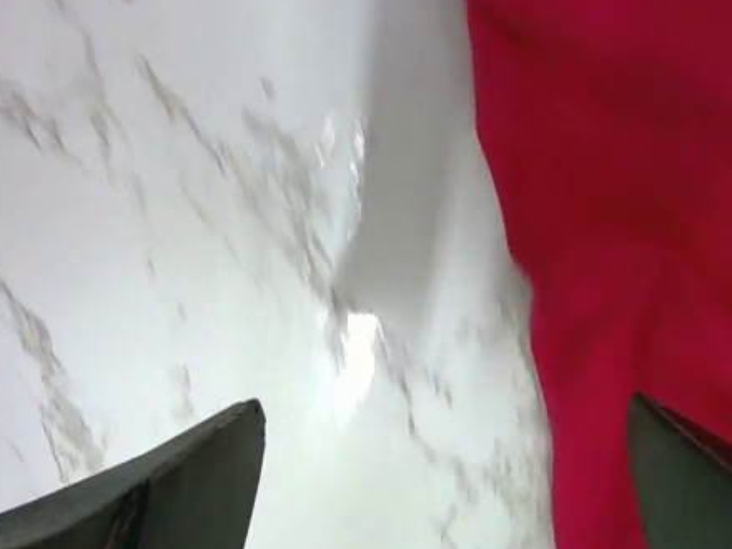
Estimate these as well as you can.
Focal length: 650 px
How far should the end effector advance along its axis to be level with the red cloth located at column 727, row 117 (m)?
0.048 metres.

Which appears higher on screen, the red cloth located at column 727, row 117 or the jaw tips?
The red cloth located at column 727, row 117.

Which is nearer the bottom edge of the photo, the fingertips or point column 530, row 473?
Point column 530, row 473.

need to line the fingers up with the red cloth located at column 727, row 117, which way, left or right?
Right.

